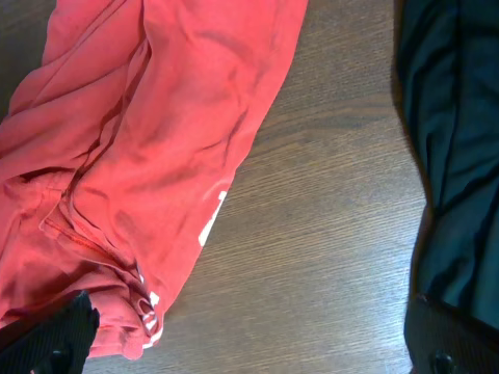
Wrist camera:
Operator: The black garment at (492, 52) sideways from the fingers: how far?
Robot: Right 0.174m
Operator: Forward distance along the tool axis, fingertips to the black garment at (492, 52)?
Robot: 0.189m
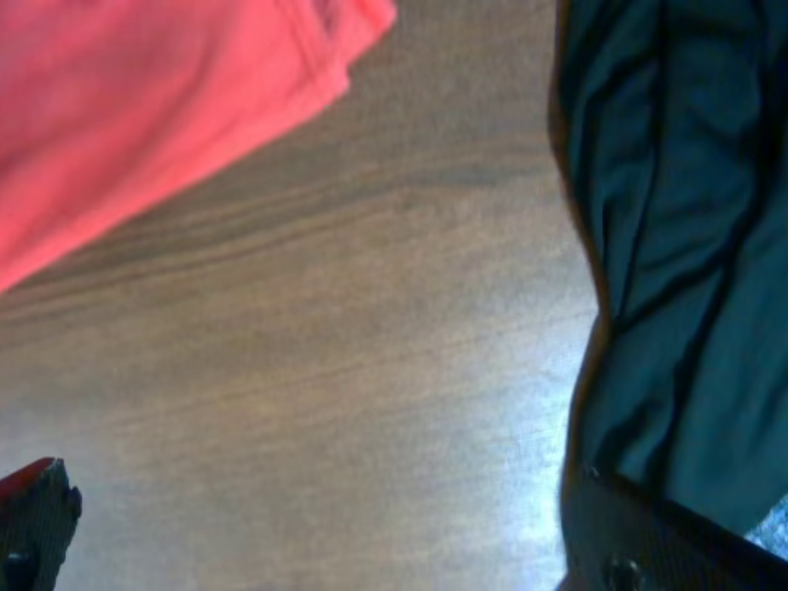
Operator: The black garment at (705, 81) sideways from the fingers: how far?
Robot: Right 0.168m
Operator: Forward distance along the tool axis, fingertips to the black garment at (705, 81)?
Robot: 0.179m
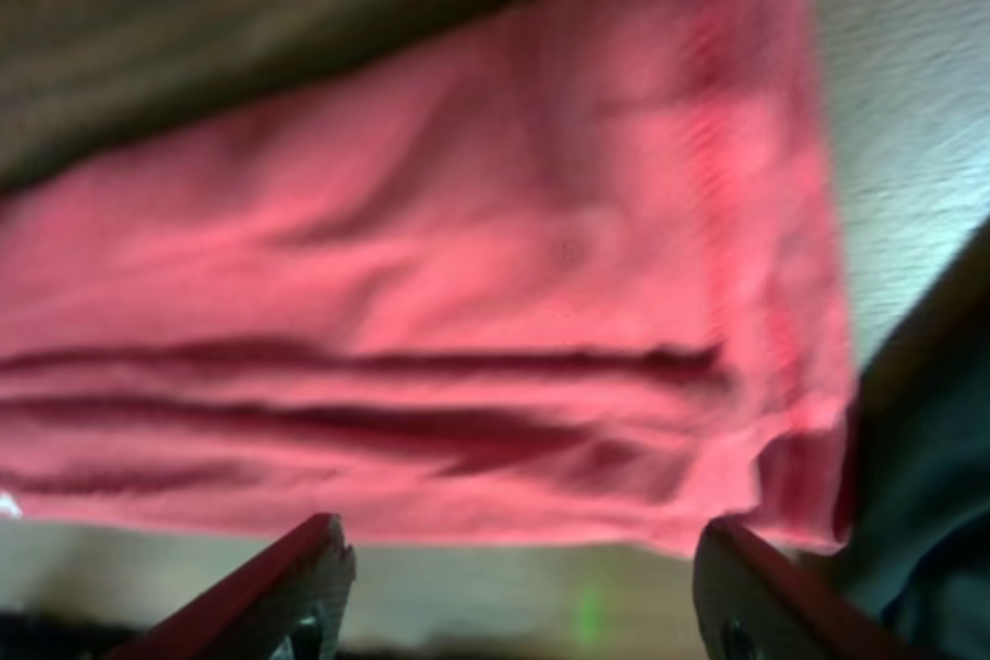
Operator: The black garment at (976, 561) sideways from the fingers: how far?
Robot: Right 0.118m
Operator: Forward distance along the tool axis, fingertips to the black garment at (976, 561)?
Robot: 0.043m
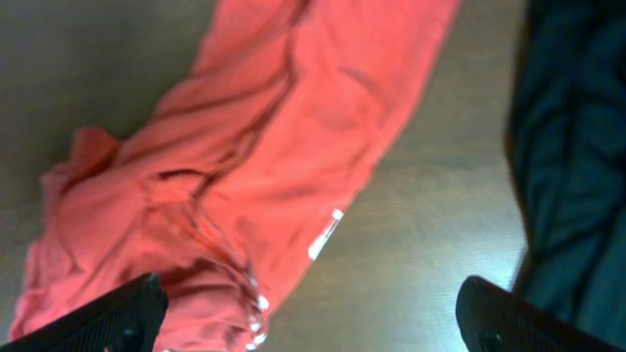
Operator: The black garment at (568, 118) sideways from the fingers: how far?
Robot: Right 0.210m
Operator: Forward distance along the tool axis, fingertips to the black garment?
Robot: 0.183m
